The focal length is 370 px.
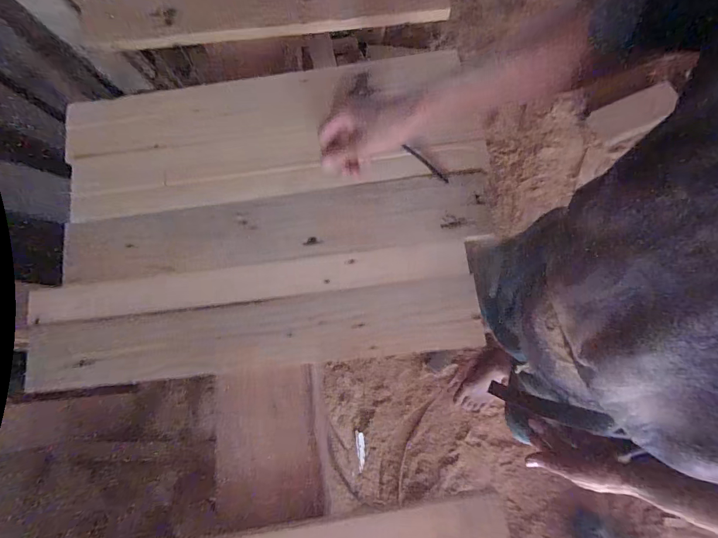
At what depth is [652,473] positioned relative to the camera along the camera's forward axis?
41.7 cm

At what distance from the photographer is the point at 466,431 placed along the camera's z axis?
1167 millimetres

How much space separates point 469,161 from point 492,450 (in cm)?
95.0

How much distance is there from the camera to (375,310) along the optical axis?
52.6cm

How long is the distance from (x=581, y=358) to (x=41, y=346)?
2.172ft

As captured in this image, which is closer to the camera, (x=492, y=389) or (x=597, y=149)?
(x=492, y=389)

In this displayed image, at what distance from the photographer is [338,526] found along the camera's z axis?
0.463m

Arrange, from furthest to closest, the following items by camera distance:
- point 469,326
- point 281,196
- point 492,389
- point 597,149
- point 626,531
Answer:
1. point 597,149
2. point 626,531
3. point 492,389
4. point 281,196
5. point 469,326

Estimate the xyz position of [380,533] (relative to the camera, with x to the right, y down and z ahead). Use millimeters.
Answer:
(26, 325, 460)

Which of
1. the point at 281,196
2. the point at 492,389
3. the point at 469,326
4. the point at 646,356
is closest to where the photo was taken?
the point at 646,356

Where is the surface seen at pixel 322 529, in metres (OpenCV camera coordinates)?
(-0.045, 0.323, 0.464)

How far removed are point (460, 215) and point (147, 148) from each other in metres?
0.499

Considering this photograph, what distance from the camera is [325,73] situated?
604 millimetres

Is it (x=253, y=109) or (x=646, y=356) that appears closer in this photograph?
(x=646, y=356)

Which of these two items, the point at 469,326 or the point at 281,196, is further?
the point at 281,196

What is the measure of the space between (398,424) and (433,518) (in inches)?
29.61

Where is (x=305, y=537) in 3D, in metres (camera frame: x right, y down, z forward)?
(-0.066, 0.331, 0.461)

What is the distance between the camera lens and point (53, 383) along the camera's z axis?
0.507 meters

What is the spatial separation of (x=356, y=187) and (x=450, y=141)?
163mm

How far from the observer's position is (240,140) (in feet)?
1.954

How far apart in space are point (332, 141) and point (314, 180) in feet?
0.358

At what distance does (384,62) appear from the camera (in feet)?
1.975

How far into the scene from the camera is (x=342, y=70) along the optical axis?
0.602 metres
